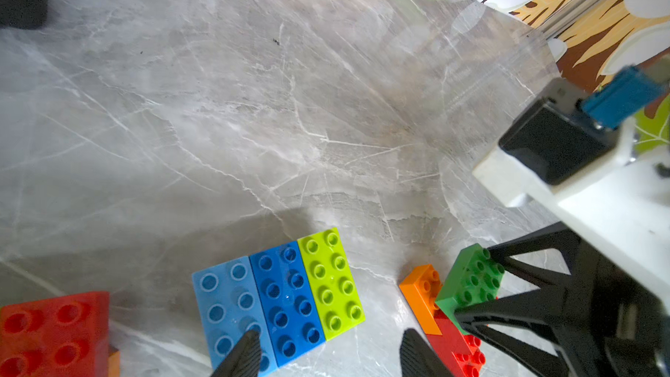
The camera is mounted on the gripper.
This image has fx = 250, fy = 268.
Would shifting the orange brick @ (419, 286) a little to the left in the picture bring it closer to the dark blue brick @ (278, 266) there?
Yes.
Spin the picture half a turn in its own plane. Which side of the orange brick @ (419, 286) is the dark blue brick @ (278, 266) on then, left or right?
Right.
